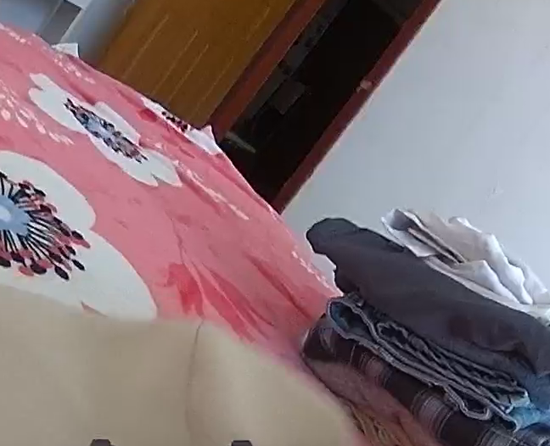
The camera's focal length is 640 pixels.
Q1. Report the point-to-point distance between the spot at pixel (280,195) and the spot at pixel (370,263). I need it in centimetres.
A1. 182

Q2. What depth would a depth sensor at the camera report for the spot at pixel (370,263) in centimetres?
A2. 48

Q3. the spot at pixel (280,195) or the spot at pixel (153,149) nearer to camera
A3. spot at pixel (153,149)

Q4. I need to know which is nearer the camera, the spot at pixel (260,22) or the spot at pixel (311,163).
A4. spot at pixel (311,163)

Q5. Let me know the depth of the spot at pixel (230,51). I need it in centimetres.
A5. 267

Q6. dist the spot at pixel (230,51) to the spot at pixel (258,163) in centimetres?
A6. 77

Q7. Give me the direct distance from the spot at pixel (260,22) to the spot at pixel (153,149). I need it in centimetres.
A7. 196

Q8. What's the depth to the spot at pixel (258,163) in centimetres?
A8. 330

